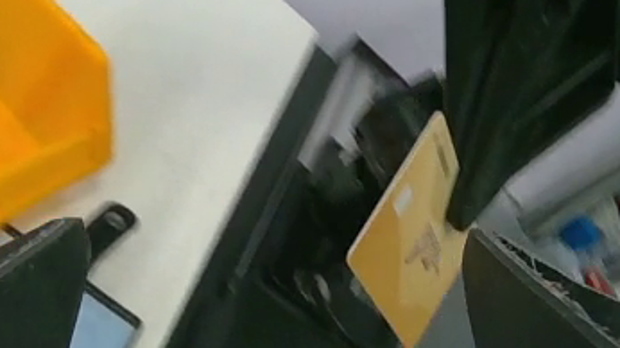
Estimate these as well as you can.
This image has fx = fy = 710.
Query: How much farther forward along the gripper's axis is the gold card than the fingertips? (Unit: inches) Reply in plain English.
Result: Along the tool axis, the gold card sits beyond the tool tip by 1.5 inches.
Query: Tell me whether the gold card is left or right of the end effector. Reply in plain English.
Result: Compared with the jaws, the gold card is off to the right.
